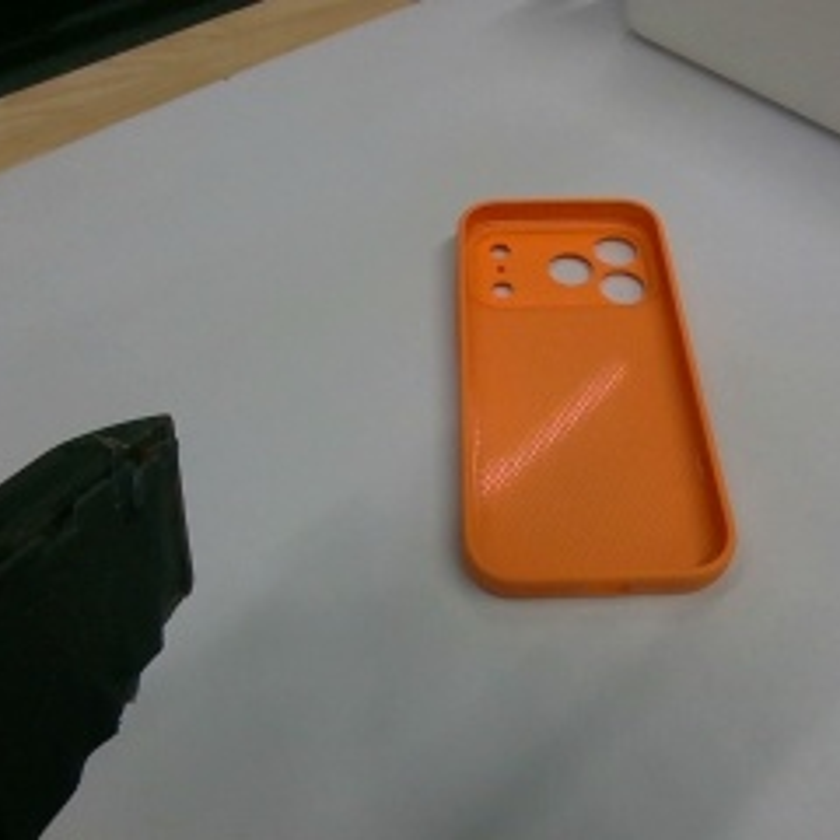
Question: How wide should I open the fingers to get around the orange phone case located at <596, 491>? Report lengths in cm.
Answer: 7.5 cm

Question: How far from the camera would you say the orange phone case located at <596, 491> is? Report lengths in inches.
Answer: 8.9 in

